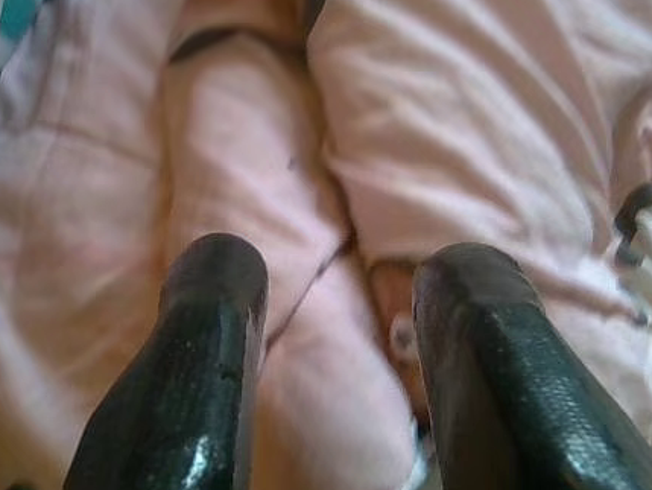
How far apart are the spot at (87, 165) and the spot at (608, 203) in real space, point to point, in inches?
8.5 in
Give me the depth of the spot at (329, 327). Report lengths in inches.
7.2 in
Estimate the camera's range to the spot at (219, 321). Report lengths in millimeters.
70 mm
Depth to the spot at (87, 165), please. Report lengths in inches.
9.6 in
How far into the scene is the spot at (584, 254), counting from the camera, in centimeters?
24.1 cm
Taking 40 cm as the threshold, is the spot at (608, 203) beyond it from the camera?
no
